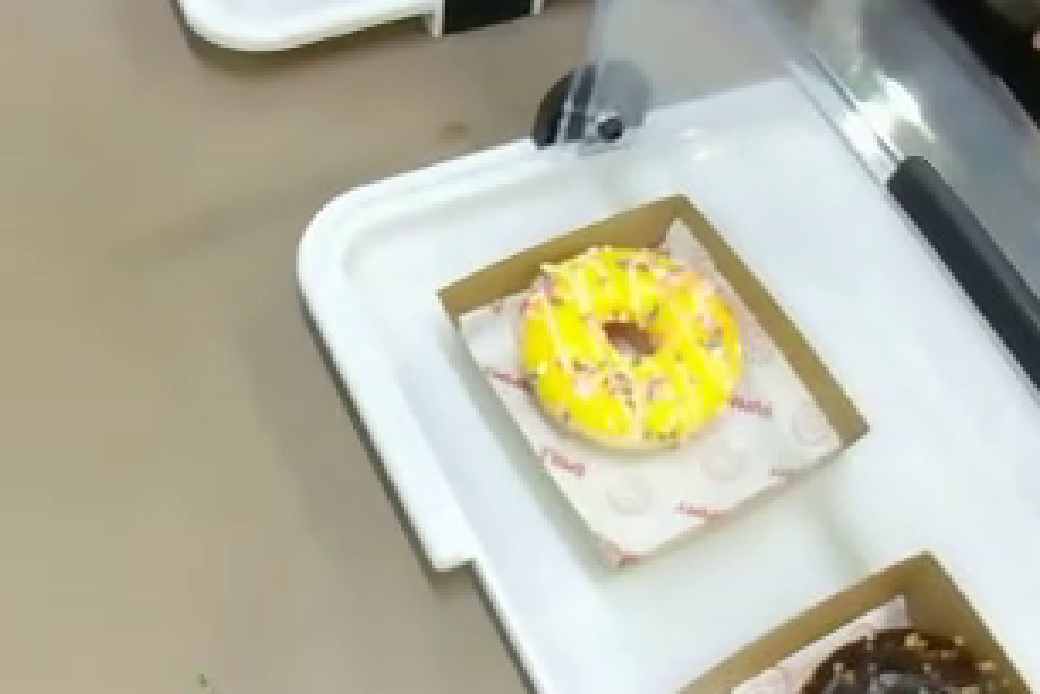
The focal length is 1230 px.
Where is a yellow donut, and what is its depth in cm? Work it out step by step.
Pixel: (633, 358)
Edge pixels: (525, 350), (739, 350)
Apparent size = 739 - 525 = 214 px
Actual size: about 9.1 cm
Distance from the camera = focal length * actual size / apparent size = 1230 * 9.1 / 214 = 52.3 cm
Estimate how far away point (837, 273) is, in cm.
57.4
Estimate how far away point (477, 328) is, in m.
0.524
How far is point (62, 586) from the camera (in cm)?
45.5
